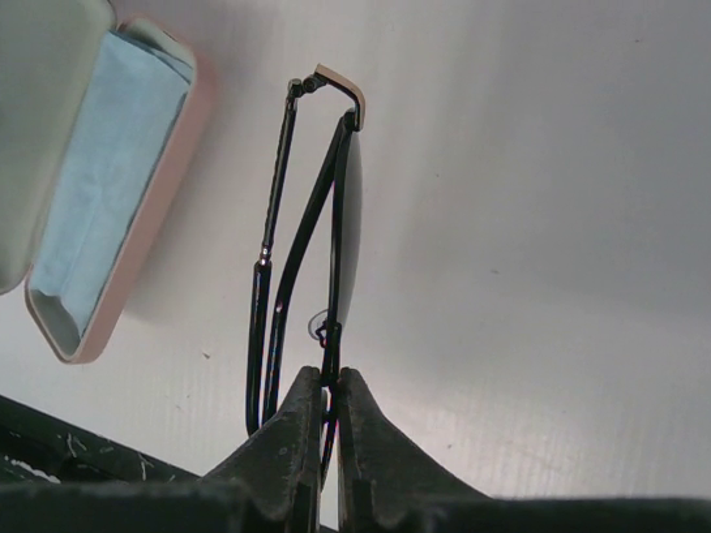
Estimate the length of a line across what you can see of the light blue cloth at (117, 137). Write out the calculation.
Physical span ≈ 13.1 cm
Edge pixels: (55, 296), (152, 48)
Apparent span = √((152 - 55)² + (296 - 48)²) = 266 px
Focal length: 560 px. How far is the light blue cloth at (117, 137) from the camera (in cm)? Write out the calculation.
Distance from the camera = focal length × physical span / apparent span = 560 × 13.1 / 266 = 27.6 cm
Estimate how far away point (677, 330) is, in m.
0.200
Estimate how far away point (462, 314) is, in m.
0.234
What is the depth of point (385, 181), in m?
0.241
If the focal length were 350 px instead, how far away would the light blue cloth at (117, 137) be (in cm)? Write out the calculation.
Distance from the camera = focal length × physical span / apparent span = 350 × 13.1 / 266 = 17.2 cm
